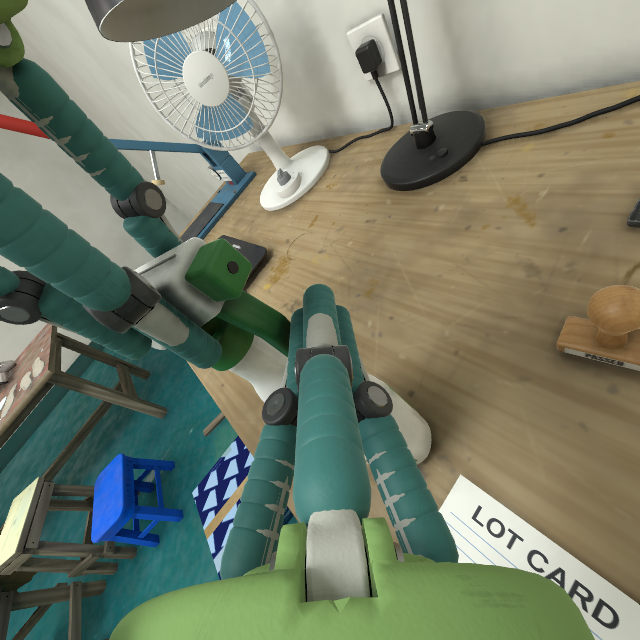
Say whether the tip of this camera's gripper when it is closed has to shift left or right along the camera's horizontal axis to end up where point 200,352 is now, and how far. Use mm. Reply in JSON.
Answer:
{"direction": "left", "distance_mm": 49}

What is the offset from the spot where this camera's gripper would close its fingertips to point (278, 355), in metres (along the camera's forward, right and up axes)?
(0.050, -0.025, -0.020)

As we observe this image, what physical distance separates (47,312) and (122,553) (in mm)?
1938

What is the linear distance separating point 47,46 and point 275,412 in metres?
2.45

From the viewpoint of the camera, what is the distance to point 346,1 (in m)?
0.51

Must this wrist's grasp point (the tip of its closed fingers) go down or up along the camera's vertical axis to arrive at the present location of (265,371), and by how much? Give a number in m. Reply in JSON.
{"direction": "down", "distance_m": 0.028}

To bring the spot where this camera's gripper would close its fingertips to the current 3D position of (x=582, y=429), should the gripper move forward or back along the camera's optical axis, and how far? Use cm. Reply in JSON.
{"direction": "forward", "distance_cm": 9.7}

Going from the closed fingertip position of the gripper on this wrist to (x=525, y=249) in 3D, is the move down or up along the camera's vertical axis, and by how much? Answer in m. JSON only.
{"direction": "up", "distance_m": 0.078}

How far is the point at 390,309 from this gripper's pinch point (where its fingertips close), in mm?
272

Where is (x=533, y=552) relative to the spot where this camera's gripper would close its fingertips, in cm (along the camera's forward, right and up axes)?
(7.6, 14.7, -15.9)

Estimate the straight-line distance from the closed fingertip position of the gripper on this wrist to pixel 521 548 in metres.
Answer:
0.23

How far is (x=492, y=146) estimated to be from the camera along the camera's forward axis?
17.31 inches

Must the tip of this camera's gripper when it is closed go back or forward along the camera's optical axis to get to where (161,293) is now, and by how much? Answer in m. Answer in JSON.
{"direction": "back", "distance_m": 0.026}

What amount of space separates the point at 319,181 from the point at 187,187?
1.95 meters

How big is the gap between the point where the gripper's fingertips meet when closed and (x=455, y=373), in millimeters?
223

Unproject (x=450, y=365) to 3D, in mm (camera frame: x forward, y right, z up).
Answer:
(310, 133, -47)

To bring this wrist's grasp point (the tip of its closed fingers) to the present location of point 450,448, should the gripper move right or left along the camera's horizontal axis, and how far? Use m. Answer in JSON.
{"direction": "right", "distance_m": 0.117}

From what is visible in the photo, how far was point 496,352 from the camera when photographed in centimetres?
29.2

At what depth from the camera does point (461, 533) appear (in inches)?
9.26

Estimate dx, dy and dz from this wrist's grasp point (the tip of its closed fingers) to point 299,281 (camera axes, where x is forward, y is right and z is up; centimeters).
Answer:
(39.7, -3.6, 6.9)
